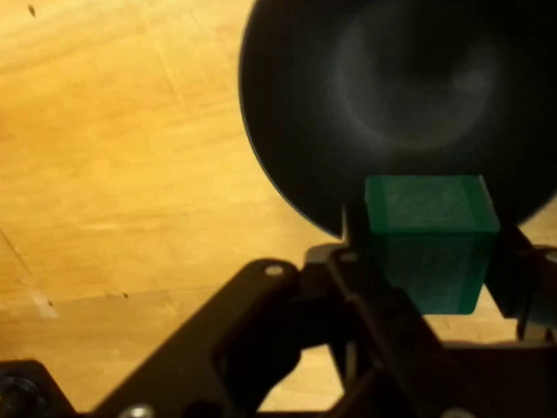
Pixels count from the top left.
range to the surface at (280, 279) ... 11 cm.
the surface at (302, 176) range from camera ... 29 cm.
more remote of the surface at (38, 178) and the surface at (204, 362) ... The surface at (38, 178).
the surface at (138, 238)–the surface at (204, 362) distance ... 36 cm.
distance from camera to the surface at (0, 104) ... 40 cm.
